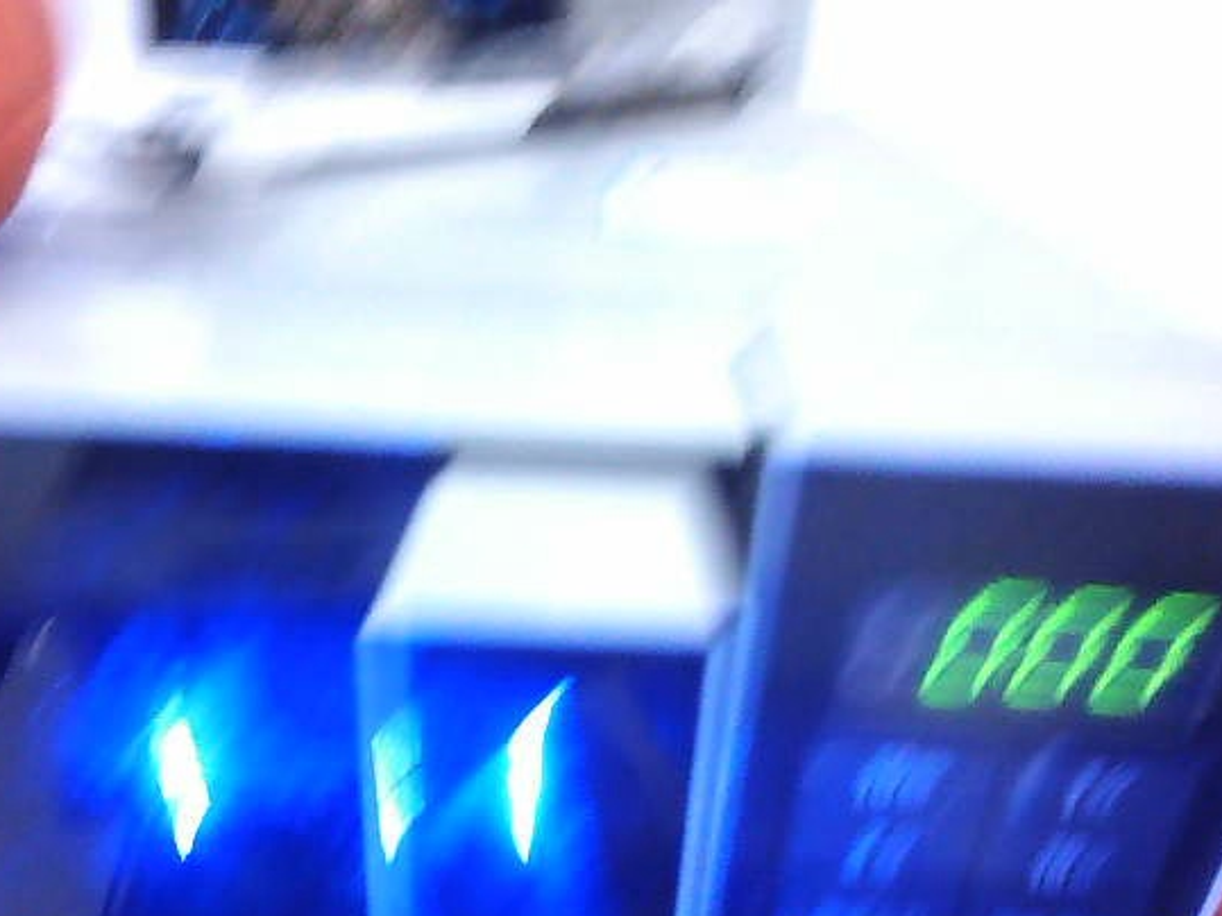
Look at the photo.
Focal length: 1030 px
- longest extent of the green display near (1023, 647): 3.1 centimetres
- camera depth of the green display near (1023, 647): 13.4 centimetres
